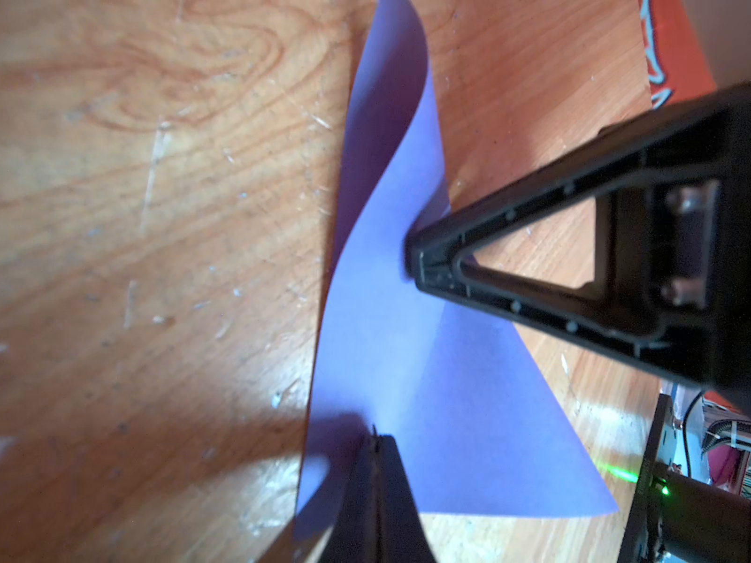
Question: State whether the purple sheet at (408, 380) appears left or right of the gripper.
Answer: right

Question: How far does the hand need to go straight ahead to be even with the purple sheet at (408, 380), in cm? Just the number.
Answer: 1.7

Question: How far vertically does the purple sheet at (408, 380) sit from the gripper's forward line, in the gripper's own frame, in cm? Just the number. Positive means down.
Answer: -1.0

